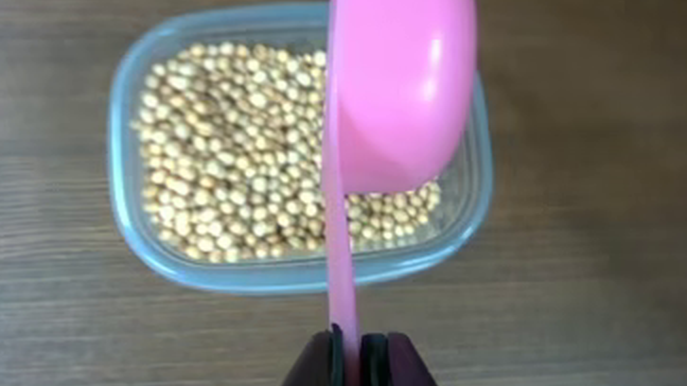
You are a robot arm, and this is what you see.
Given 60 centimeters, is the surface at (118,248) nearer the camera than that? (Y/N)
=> Y
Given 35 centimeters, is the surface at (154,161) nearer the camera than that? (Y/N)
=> Y
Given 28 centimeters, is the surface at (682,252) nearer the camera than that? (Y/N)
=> N
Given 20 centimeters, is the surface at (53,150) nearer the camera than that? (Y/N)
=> N
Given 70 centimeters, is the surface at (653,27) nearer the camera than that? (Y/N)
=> Y
